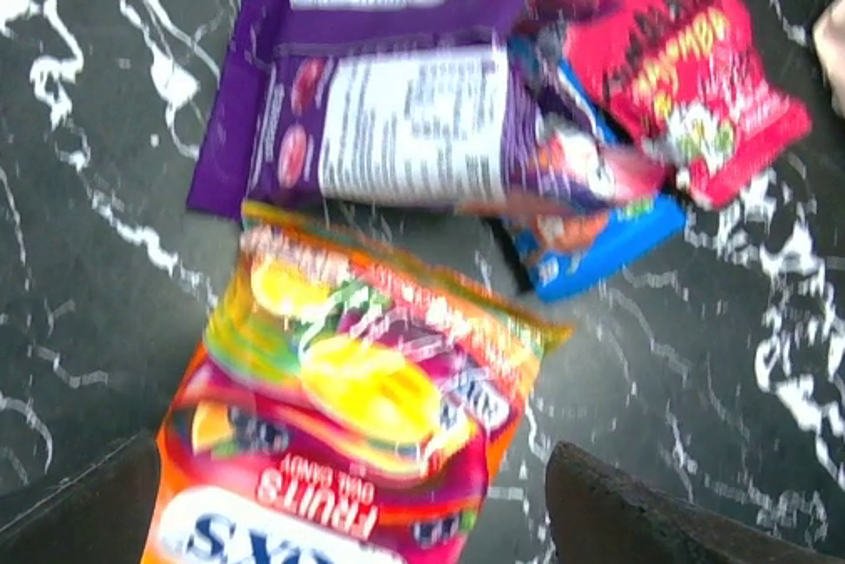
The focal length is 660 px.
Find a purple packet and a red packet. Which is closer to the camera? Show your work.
Purple packet: at (432, 129), depth ~ 18.9 cm
Red packet: at (671, 62), depth ~ 26.5 cm
Depths: 18.9 < 26.5
Closer: purple packet
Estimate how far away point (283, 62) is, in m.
0.22
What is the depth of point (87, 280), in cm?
24.3
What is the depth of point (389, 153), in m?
0.20
